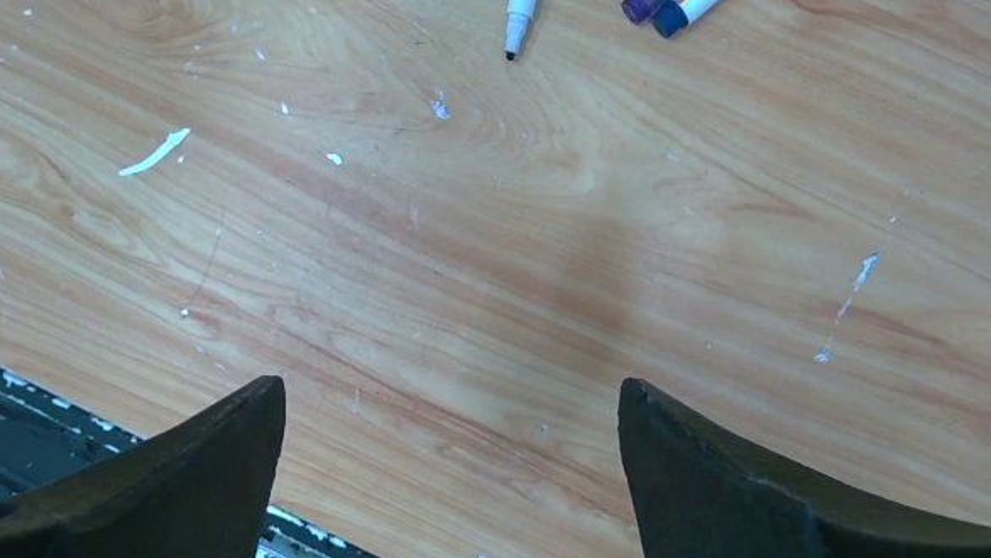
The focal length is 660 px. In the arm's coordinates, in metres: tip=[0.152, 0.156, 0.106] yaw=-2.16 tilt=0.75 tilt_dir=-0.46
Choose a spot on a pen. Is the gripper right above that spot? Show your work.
Pen: pixel (518, 22)
Going straight down, the gripper lands at: (467, 327)
Gap right in the image ≈ 0.017 m
Gap up in the image ≈ 0.105 m
Image right, in the arm's axes = (cos(yaw), sin(yaw)) = (cos(-2.16), sin(-2.16)) = (-0.556, -0.831)
Image up, in the arm's axes = (-sin(yaw), cos(yaw)) = (0.831, -0.556)
Move = gap right * image right + gap up * image up = 0.017 * (-0.556, -0.831) + 0.105 * (0.831, -0.556) = (0.078, -0.073) m
Goal = tip + move = (0.152, 0.156) + (0.078, -0.073) = (0.230, 0.083) m
Length of the move = sqrt(0.078^2 + (-0.073)^2) = 0.107 m
Lined up (within 0.02 m)? 0.107 >= 0.02, so no
